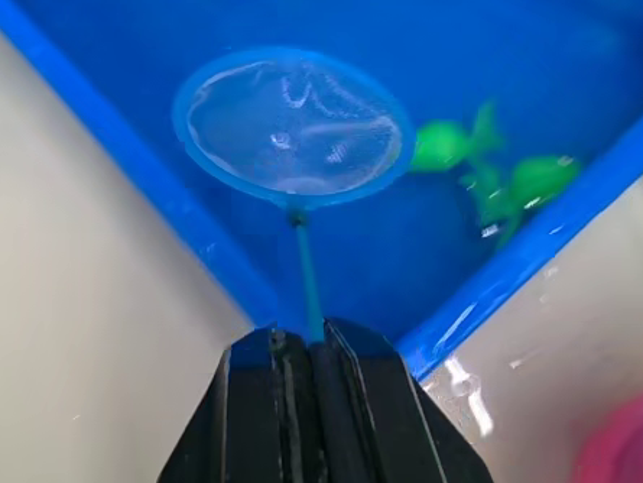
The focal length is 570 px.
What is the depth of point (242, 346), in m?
0.078
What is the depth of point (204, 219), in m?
0.188
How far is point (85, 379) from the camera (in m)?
0.234
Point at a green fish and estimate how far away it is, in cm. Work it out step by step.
Location: (445, 145)
Edges: (447, 121), (460, 161)
Size in pixels = √((460 − 447)² + (161 − 121)²) = 42 px
Physical size ≈ 1.6 cm
Distance = focal length × physical size ÷ size in pixels = 570 × 1.6 ÷ 42 = 21.7 cm
